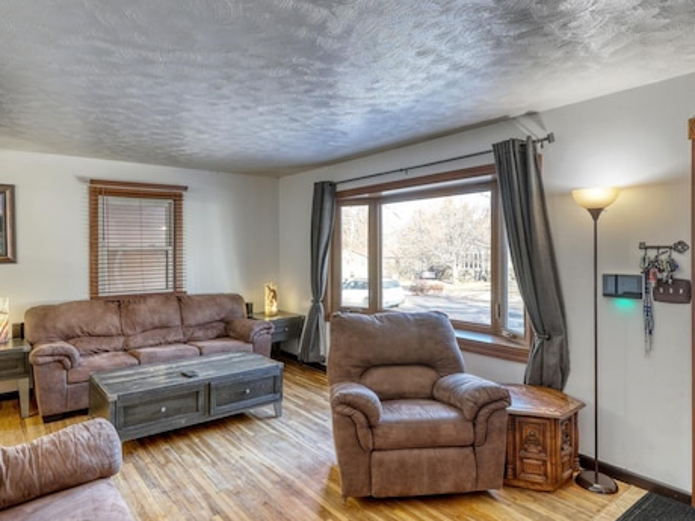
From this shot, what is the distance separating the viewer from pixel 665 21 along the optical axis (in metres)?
1.97

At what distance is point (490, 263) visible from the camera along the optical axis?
3.84 meters

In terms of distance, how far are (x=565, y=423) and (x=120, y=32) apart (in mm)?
3273

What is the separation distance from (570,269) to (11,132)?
447 cm

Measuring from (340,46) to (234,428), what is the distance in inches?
118

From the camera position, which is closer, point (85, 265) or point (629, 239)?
point (629, 239)

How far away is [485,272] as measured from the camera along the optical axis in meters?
3.90

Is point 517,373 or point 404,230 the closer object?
point 517,373

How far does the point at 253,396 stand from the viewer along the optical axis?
3667mm

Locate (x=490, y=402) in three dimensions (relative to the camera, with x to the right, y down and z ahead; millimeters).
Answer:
(816, 817, 2635)

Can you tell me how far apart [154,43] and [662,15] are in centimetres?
224

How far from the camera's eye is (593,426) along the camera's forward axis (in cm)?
308

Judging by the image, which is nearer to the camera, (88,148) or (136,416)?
(136,416)

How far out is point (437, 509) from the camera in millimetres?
2558

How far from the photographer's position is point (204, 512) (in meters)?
2.44

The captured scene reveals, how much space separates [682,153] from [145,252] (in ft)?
16.0

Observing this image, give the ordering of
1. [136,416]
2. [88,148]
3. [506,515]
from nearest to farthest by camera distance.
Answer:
[506,515] → [136,416] → [88,148]

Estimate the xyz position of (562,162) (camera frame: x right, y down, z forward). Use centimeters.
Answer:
(149, -69, 316)

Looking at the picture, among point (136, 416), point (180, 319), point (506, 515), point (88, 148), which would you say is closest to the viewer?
point (506, 515)

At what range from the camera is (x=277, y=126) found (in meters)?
3.40

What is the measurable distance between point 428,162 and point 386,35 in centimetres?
214

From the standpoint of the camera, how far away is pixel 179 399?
10.8 ft

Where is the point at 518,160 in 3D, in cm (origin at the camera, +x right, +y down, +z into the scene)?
(122, -72, 323)
